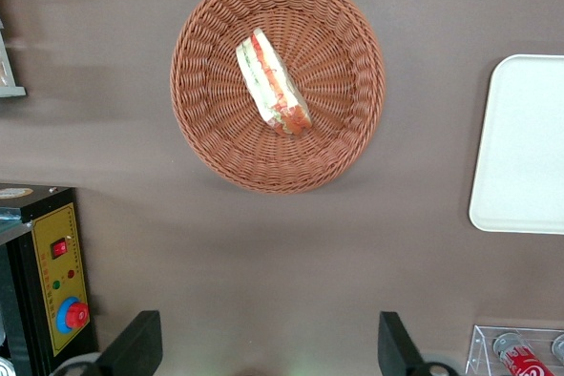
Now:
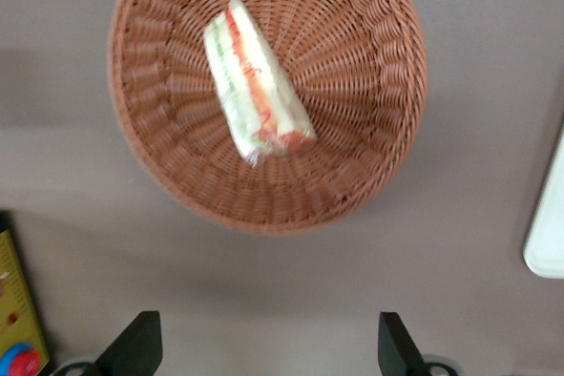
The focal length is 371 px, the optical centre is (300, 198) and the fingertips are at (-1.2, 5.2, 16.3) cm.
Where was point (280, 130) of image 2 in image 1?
[289, 105]
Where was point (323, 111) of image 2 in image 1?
[316, 105]
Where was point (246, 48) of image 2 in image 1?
[266, 57]
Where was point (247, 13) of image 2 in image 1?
[266, 37]
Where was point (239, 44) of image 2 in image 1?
[261, 55]
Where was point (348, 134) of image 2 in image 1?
[334, 121]
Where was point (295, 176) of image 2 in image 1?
[297, 153]
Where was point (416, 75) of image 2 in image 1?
[377, 76]
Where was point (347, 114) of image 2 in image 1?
[333, 108]
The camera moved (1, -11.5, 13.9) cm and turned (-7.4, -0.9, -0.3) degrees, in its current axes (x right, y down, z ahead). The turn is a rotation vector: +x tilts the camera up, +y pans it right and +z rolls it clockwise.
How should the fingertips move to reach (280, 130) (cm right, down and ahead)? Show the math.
Same point in image 1: (289, 105)
Lens distortion: small
Without the rotation = (289, 105) rotated by (7.4, 0.9, 0.3) degrees = (295, 52)
Shift in y = 52 - 130 = -78 px
Pixels from centre = 52 - 198 = -146 px
Depth = (focal length × move down - pixels from centre × move ahead) / shift = (371 × (-11.5) - (-146) × 13.9) / (-78) = (-4266.5 - (-2029.4)) / (-78) = -2237.1 / (-78) = 28.7 cm
Right of the camera = (x - centre x) × depth / focal length = (280 - 300) × 28.7 / 371 = -1.5 cm
Down from the camera = (y - centre y) × depth / focal length = (130 - 198) × 28.7 / 371 = -5.3 cm
From the fingertips = (right, down, depth) - fingertips = (-1.5, -5.3, 28.7) - (-1.2, 5.2, 16.3) = (-0.3, -10.5, 12.4) cm
Would the fingertips close on that exact spot? no
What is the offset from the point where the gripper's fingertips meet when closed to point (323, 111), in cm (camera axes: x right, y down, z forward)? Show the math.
Same point in image 1: (316, 105)
Lens distortion: small
Without the rotation = (316, 105) rotated by (7.4, 0.9, 0.3) degrees = (323, 52)
Shift in y = 52 - 111 = -59 px
Pixels from centre = 52 - 198 = -146 px
Depth = (focal length × move down - pixels from centre × move ahead) / shift = (371 × (-11.5) - (-146) × 13.9) / (-59) = (-4266.5 - (-2029.4)) / (-59) = -2237.1 / (-59) = 37.9 cm
Right of the camera = (x - centre x) × depth / focal length = (323 - 300) × 37.9 / 371 = 2.3 cm
Down from the camera = (y - centre y) × depth / focal length = (111 - 198) × 37.9 / 371 = -8.9 cm
From the fingertips = (right, down, depth) - fingertips = (2.3, -8.9, 37.9) - (-1.2, 5.2, 16.3) = (3.5, -14.1, 21.6) cm
Would the fingertips close on that exact spot? no
